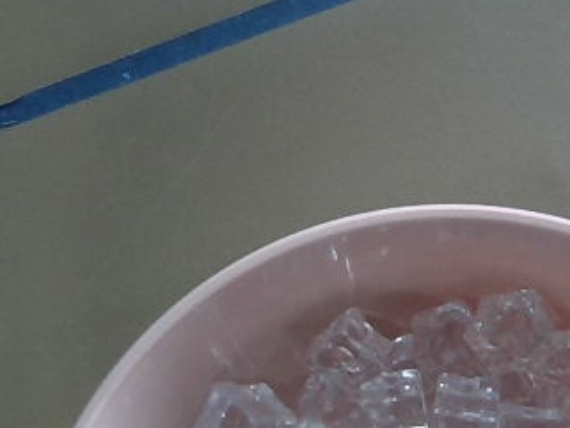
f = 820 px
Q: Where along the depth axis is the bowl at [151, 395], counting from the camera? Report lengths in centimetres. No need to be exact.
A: 21 cm
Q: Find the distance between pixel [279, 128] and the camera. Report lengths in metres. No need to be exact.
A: 0.30 m
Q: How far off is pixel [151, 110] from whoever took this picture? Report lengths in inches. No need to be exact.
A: 12 in
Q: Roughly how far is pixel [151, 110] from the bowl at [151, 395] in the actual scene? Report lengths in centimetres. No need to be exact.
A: 13 cm
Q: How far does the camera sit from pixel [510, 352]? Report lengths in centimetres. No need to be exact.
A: 24 cm
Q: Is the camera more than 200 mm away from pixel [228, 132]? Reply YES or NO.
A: YES
